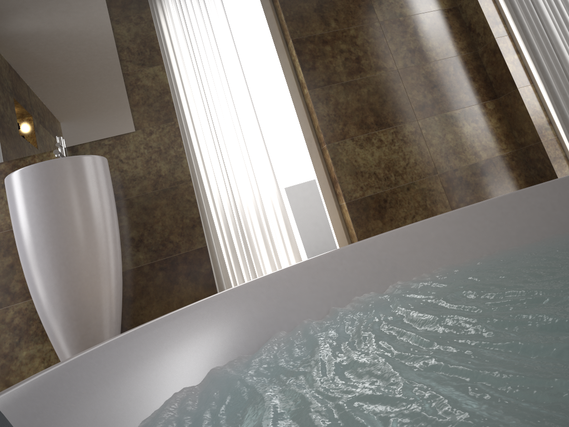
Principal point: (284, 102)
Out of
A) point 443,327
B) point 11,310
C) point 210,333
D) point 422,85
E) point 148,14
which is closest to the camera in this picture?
point 443,327

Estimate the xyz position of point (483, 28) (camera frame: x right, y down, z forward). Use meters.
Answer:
(1.33, -0.50, 3.22)

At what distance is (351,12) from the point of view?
322 cm

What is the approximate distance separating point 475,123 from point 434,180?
0.51m

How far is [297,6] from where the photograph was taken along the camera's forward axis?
315cm

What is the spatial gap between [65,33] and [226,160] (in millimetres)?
1193

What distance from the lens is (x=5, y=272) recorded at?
2.36 m

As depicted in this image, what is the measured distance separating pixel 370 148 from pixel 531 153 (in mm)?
1052

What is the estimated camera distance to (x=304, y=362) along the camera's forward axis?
0.79 m

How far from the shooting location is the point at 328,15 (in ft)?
10.4

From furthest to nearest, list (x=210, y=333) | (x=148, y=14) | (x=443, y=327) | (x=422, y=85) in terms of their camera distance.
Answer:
(x=422, y=85)
(x=148, y=14)
(x=210, y=333)
(x=443, y=327)

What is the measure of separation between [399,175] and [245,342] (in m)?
2.04

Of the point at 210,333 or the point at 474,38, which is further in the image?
the point at 474,38

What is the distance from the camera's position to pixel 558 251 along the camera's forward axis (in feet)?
3.58

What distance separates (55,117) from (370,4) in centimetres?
209

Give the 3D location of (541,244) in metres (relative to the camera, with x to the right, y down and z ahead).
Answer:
(0.65, 0.36, 1.22)

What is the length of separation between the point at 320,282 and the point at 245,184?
4.82ft

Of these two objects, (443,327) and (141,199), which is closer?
(443,327)

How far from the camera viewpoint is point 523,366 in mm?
519

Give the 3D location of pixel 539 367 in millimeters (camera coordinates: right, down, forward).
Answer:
(268, 279, 506)

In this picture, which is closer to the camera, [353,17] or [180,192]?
[180,192]

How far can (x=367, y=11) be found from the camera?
325 centimetres

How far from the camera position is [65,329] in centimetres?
202
